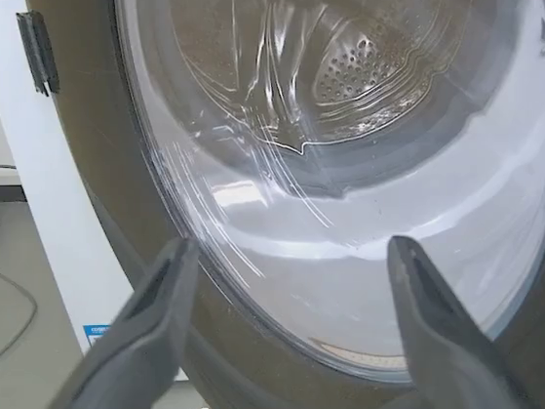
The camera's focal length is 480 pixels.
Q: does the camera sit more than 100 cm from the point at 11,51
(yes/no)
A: No.
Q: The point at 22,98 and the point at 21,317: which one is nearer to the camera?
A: I'd say the point at 22,98.
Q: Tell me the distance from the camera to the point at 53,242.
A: That's 52.7 cm.
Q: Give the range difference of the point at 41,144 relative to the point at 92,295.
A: That's about -10.4 cm.
